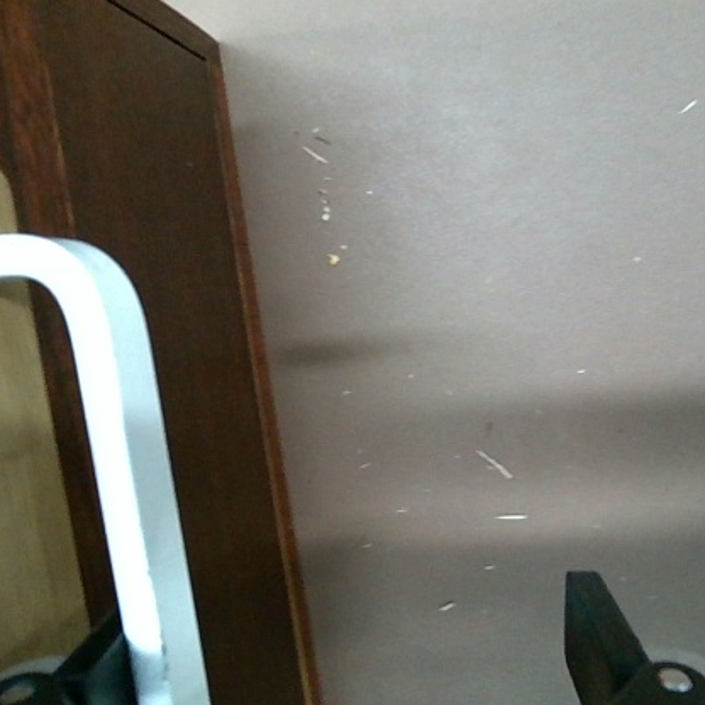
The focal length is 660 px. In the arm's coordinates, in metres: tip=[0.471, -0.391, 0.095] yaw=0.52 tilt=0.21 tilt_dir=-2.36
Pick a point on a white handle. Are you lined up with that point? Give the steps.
White handle: pixel (122, 495)
Spot straight below the gripper: (440, 469)
Error right in the picture ≈ -0.033 m
Error up in the picture ≈ 0.043 m (measured in the arm's xy plane; from this camera angle, the point appears below the landing spot)
Picture right, in the arm's axes = (cos(yaw), sin(yaw)) = (cos(0.52), sin(0.52)) = (0.868, 0.497)
Picture up, in the arm's axes = (-sin(yaw), cos(yaw)) = (-0.497, 0.868)
Move = error right · picture right + error up · picture up = -0.033 · (0.868, 0.497) + 0.043 · (-0.497, 0.868) = (-0.050, 0.021) m
New position = tip + move = (0.471, -0.391) + (-0.050, 0.021) = (0.421, -0.370) m
Distance to move = √((-0.050)² + 0.021²) = 0.054 m
Lined up (within 0.02 m)? 0.054 ≥ 0.02, so no
